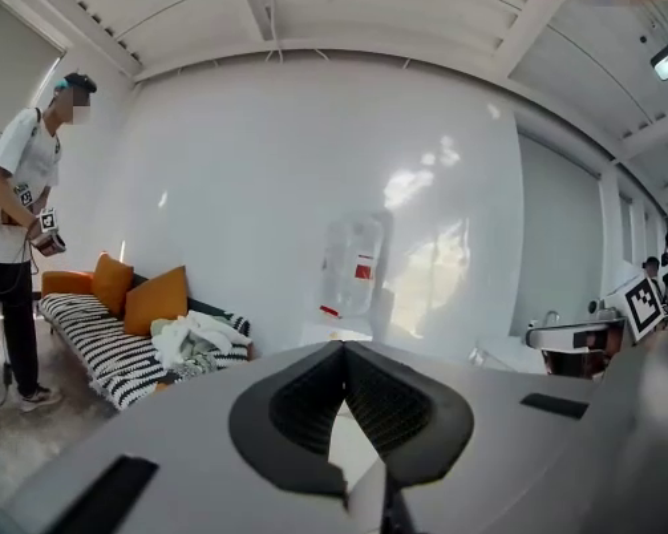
the point at [393, 113] camera distance: 108.2 cm.
distance between the point at [319, 298] and the point at [225, 148]: 123.5 cm.
lens-to-point at [237, 128] distance: 117.0 cm.
